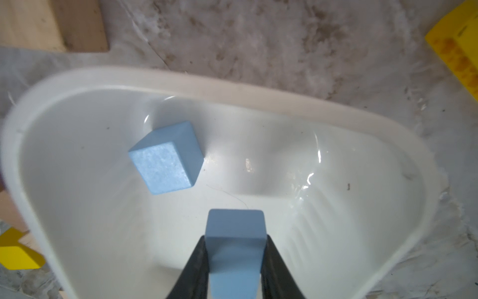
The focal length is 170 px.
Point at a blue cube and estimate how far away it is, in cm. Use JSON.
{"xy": [165, 157], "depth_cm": 9.2}
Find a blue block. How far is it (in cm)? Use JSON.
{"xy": [234, 256], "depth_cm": 8.3}
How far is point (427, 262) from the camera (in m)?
0.197
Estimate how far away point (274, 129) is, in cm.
11.9
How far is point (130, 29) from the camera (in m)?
0.093
